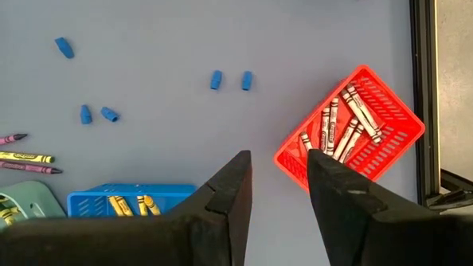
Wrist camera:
Decreasing the gripper's distance from the pink crayon at x=50, y=170 requires a lateral move to the left.
from the camera's view, the pink crayon at x=50, y=170 is, relative to the red basket at x=372, y=158, on the left.
With respect to the blue basket at x=87, y=202, the fingertips show up on the right side of the frame.
The vertical direction in the image that takes the gripper away from the pink crayon at x=50, y=170 is up.
The vertical direction in the image that takes the gripper away from the blue basket at x=87, y=202 is up.
